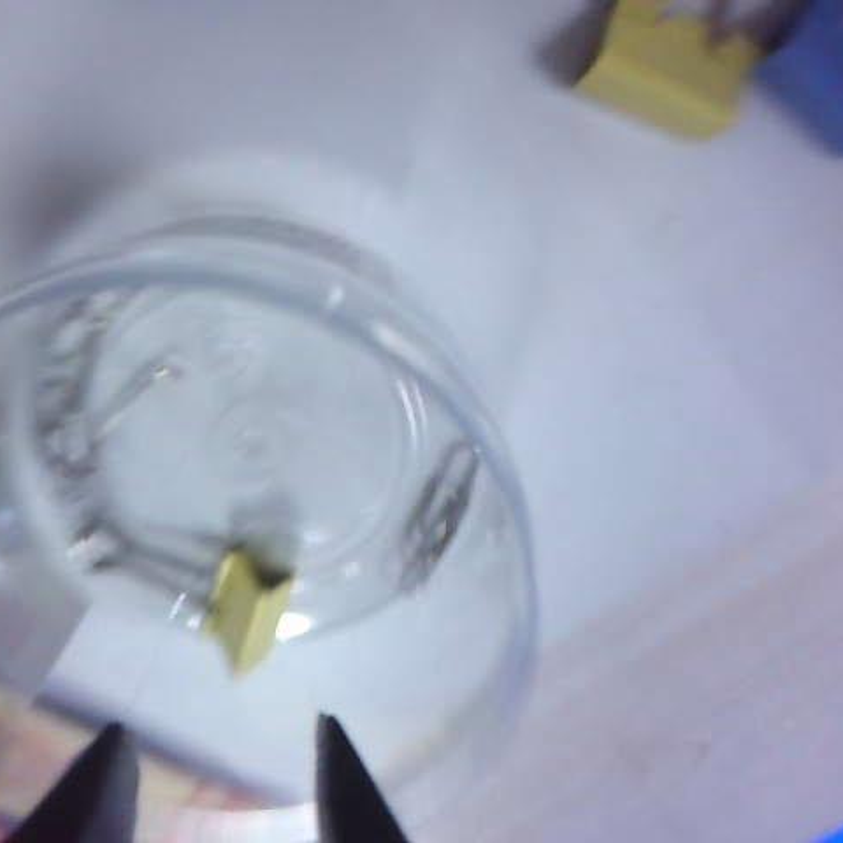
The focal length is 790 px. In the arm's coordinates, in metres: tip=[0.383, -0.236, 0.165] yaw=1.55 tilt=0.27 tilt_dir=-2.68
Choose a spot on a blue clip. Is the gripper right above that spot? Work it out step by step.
Blue clip: at (806, 71)
Where the gripper would land: (310, 498)
Offset right in the picture ≈ 0.078 m
Offset up in the picture ≈ 0.085 m
Picture right, in the arm's axes = (cos(yaw), sin(yaw)) = (cos(1.55), sin(1.55)) = (0.021, 1.000)
Picture up, in the arm's axes = (-sin(yaw), cos(yaw)) = (-1.000, 0.021)
Move = offset right × picture right + offset up × picture up = 0.078 × (0.021, 1.000) + 0.085 × (-1.000, 0.021) = (-0.083, 0.080) m
New position = tip + move = (0.383, -0.236) + (-0.083, 0.080) = (0.300, -0.156) m
Distance to move = √((-0.083)² + 0.080²) = 0.115 m
Lined up (within 0.02 m)? 0.115 ≥ 0.02, so no
